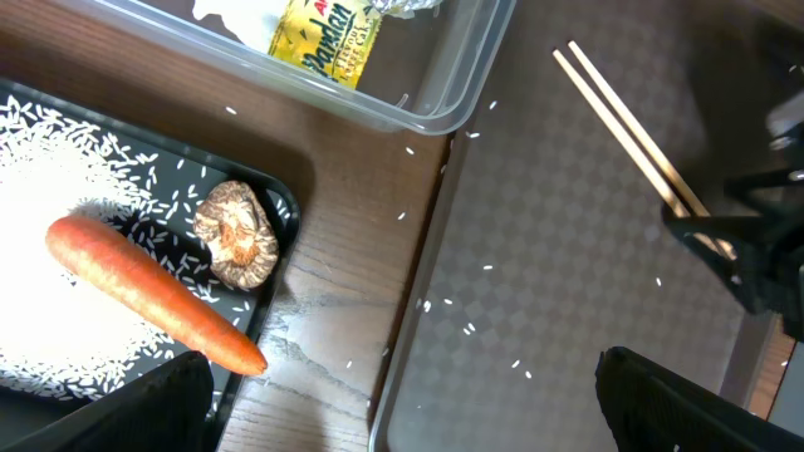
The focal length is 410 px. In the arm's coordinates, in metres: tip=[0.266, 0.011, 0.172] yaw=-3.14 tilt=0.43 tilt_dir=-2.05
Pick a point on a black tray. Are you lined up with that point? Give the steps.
Black tray: pixel (29, 412)
Going straight down, the gripper lands at: (346, 255)
Offset right in the picture: about -0.185 m
Offset up in the picture: about -0.090 m
Picture right, in the arm's axes = (cos(yaw), sin(yaw)) = (cos(-3.14), sin(-3.14)) = (-1.000, -0.002)
Picture up, in the arm's axes = (-sin(yaw), cos(yaw)) = (0.002, -1.000)
Move = offset right * picture right + offset up * picture up = -0.185 * (-1.000, -0.002) + (-0.090) * (0.002, -1.000) = (0.185, 0.090) m
Goal = tip + move = (0.266, 0.011) + (0.185, 0.090) = (0.451, 0.101) m
Distance to move = sqrt(0.185^2 + 0.090^2) = 0.206 m
Lined up (within 0.02 m)? 0.206 >= 0.02, so no
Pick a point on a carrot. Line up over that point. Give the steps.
Carrot: pixel (96, 252)
Going straight down, the gripper lands at: (346, 255)
Offset right in the picture: about -0.131 m
Offset up in the picture: about 0.009 m
Picture right, in the arm's axes = (cos(yaw), sin(yaw)) = (cos(-3.14), sin(-3.14)) = (-1.000, -0.002)
Picture up, in the arm's axes = (-sin(yaw), cos(yaw)) = (0.002, -1.000)
Move = offset right * picture right + offset up * picture up = -0.131 * (-1.000, -0.002) + 0.009 * (0.002, -1.000) = (0.131, -0.009) m
Goal = tip + move = (0.266, 0.011) + (0.131, -0.009) = (0.397, 0.002) m
Distance to move = sqrt(0.131^2 + (-0.009)^2) = 0.131 m
Lined up before moving (within 0.02 m)? 0.131 >= 0.02, so no
